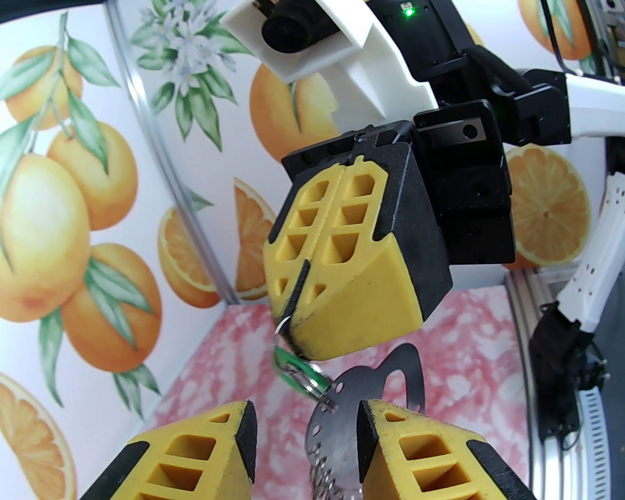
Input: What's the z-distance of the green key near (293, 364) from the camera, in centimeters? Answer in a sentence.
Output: The distance between the lens and the green key near (293, 364) is 9.2 centimeters.
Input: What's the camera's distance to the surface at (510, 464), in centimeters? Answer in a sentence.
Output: The surface at (510, 464) sits 29.2 centimeters from the camera.
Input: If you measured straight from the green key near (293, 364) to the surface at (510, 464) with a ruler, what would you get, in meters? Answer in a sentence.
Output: Taking depth into account, the green key near (293, 364) and the surface at (510, 464) are 0.422 meters apart.
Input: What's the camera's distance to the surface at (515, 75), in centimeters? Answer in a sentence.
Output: Seen from the camera, the surface at (515, 75) lies at a depth of 14.0 centimeters.
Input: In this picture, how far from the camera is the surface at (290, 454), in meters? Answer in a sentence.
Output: Relative to the camera, the surface at (290, 454) sits at a depth of 0.437 meters.
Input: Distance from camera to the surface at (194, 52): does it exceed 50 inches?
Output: no
